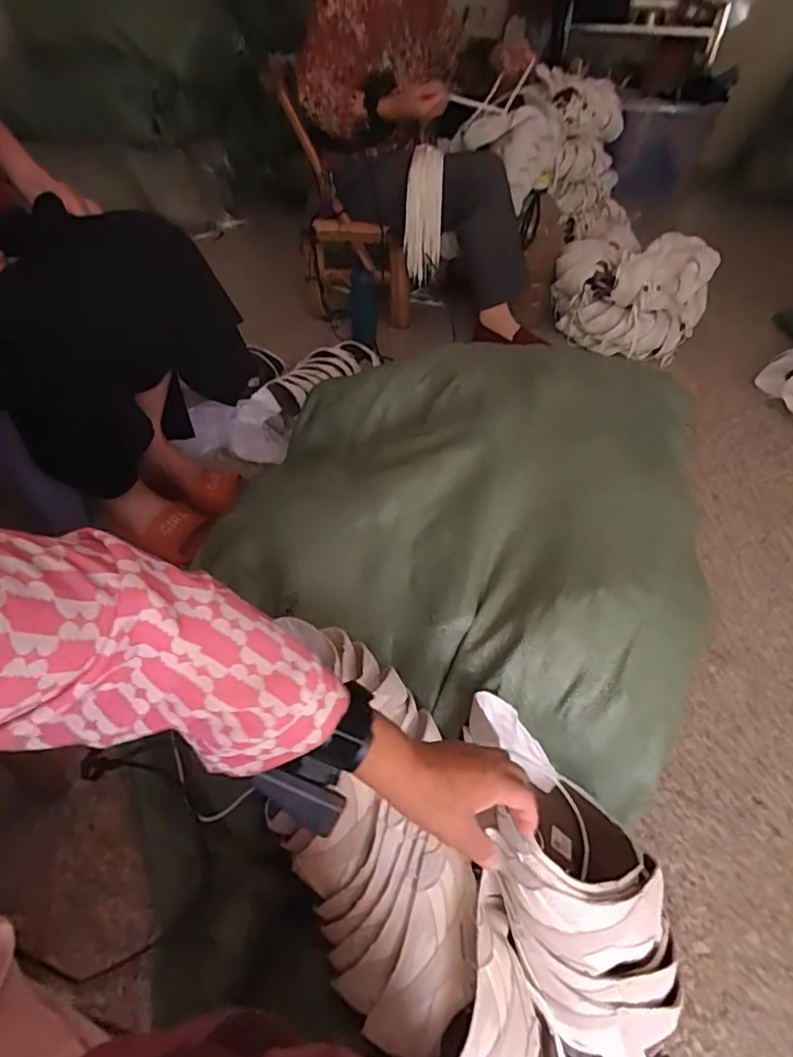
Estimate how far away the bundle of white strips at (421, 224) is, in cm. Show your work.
Endpoints: (428, 144), (419, 287)
Physical span ~ 35.2 cm
Span in pixels = sqrt((428 - 419)**2 + (287 - 144)**2) = 143 px
Focal length ~ 560 px
Depth = focal length * physical span / span in pixels = 560 * 35.2 / 143 = 137.8 cm
